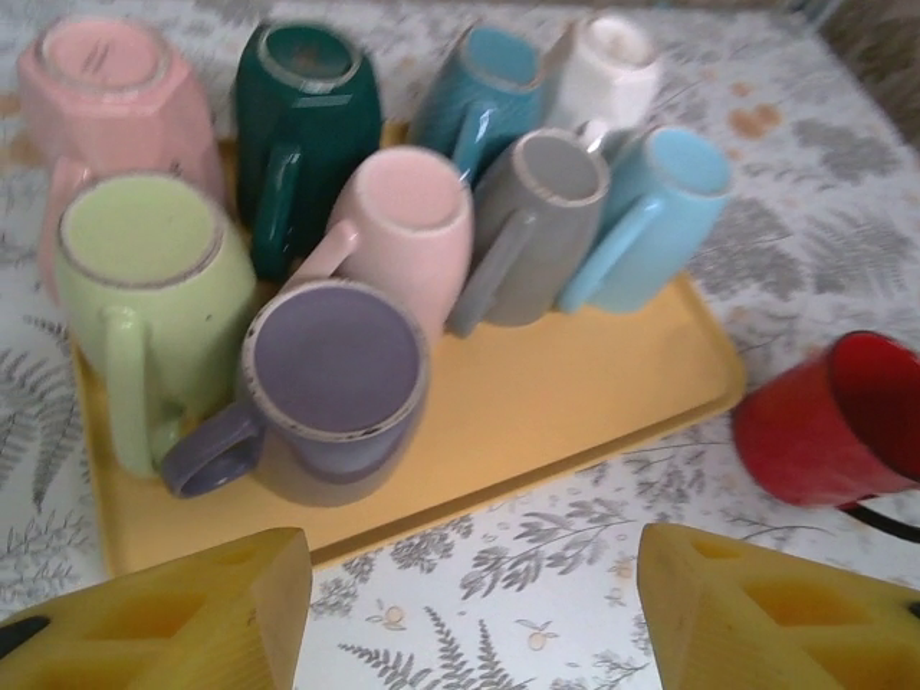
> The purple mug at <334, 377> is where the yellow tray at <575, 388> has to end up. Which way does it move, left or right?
left
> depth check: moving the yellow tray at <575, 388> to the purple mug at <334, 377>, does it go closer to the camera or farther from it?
closer
